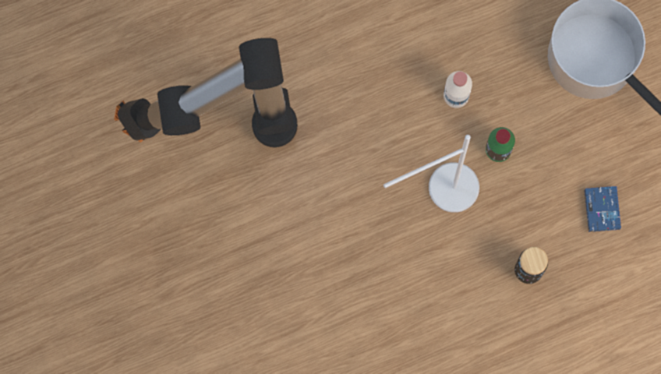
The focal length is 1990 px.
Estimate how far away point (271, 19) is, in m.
4.383
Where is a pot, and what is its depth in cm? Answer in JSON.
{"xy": [599, 51], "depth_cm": 436.1}
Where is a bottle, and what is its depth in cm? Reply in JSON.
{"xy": [457, 89], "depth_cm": 422.4}
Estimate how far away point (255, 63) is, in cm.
379.7
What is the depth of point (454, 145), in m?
4.323
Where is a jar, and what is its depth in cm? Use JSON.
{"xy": [531, 265], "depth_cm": 413.9}
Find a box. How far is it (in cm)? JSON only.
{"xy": [602, 209], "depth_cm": 427.0}
